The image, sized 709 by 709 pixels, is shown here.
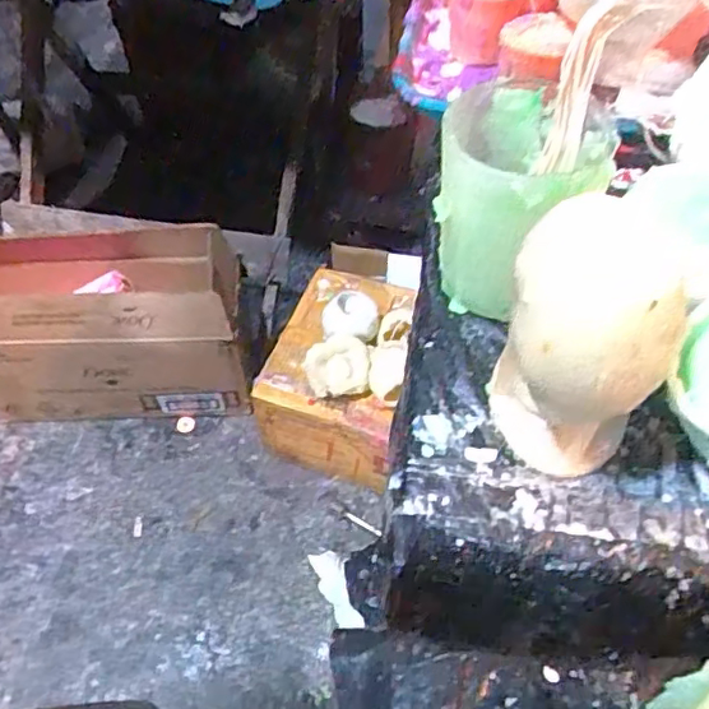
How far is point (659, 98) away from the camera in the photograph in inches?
16.69

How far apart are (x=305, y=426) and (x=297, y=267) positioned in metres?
0.397

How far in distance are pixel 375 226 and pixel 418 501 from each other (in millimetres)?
1247

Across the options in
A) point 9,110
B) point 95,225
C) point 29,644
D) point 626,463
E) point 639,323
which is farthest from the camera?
point 9,110

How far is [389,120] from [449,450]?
3.787ft

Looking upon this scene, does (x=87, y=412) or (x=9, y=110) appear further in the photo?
(x=9, y=110)

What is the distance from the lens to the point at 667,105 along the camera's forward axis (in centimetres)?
42.4

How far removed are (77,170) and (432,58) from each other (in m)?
1.603

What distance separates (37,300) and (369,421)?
0.489 m

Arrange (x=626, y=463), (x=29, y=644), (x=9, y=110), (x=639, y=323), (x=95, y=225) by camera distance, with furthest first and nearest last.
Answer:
(x=9, y=110) > (x=95, y=225) > (x=29, y=644) > (x=626, y=463) > (x=639, y=323)

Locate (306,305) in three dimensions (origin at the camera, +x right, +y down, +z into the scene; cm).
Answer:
(-7.4, -7.6, 111.1)

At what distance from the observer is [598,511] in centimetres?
29.7

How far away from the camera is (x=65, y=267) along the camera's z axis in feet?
3.747

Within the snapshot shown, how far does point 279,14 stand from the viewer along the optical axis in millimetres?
1277

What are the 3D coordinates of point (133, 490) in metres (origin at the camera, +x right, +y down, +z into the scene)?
(-0.345, 0.212, 1.113)

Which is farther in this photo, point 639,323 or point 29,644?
point 29,644

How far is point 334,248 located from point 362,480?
0.441 metres

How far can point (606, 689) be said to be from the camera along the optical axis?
256 millimetres

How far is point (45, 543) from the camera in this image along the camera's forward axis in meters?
1.067

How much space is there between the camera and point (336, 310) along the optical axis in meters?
1.061

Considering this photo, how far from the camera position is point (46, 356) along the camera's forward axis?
1055 mm

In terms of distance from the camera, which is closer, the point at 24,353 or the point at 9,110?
the point at 24,353

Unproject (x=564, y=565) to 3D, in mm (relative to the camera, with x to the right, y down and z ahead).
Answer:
(85, 86, 290)
